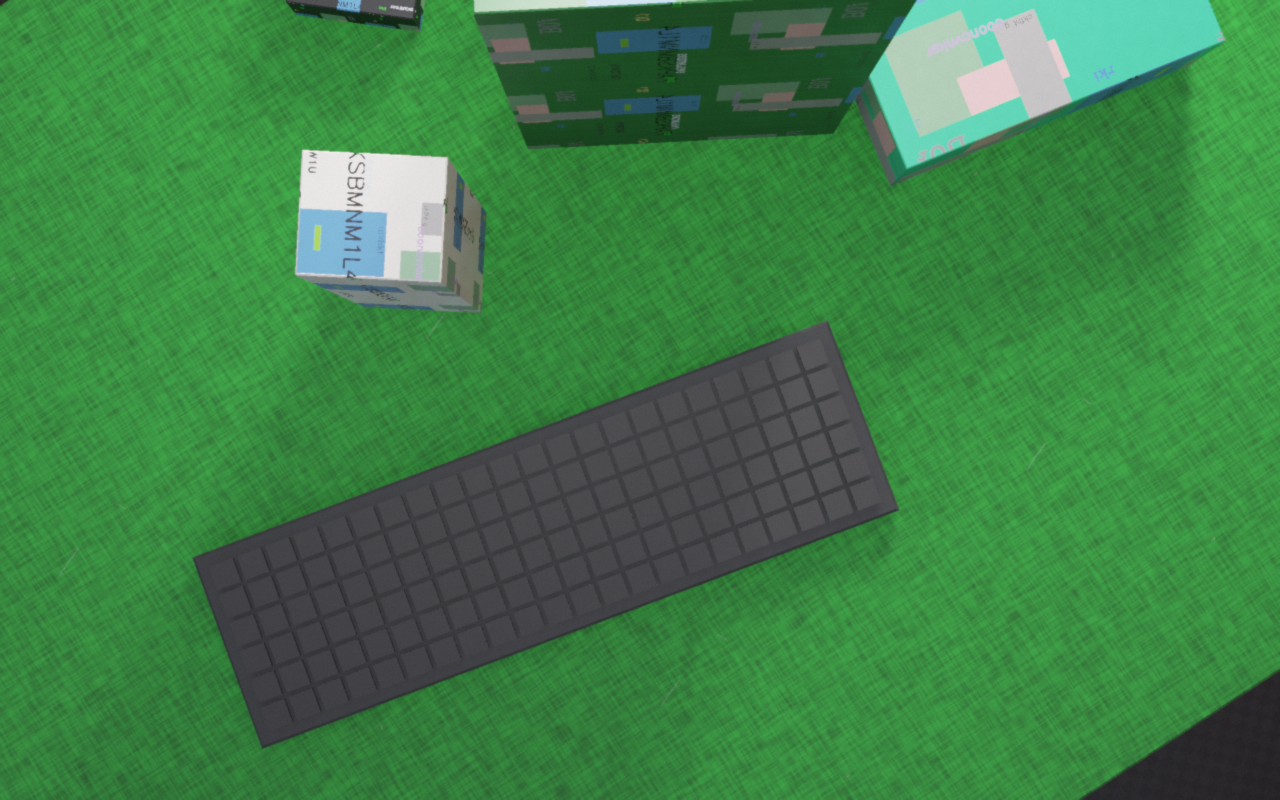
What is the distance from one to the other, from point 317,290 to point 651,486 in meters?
0.252

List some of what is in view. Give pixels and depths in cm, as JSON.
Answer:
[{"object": "keyboard", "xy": [545, 534], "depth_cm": 94.7}]

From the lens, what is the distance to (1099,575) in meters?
0.959

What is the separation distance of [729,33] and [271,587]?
18.38 inches

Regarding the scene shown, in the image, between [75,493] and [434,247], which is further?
[75,493]

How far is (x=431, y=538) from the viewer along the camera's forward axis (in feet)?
3.097

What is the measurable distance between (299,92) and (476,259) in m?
0.171

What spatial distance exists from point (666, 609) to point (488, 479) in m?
0.142

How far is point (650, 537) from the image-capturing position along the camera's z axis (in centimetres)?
94.4

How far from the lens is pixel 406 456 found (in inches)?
37.89

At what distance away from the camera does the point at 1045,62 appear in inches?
35.66

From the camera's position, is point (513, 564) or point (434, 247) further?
point (513, 564)

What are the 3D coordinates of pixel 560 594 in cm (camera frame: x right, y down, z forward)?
(-5.1, 12.4, 94.6)

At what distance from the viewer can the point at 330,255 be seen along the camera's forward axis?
0.772 metres

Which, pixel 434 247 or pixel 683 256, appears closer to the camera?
pixel 434 247

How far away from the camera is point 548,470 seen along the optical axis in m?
0.948

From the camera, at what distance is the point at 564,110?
0.858 meters

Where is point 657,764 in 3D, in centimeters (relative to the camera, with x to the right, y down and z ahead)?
(1.1, 23.5, 95.7)
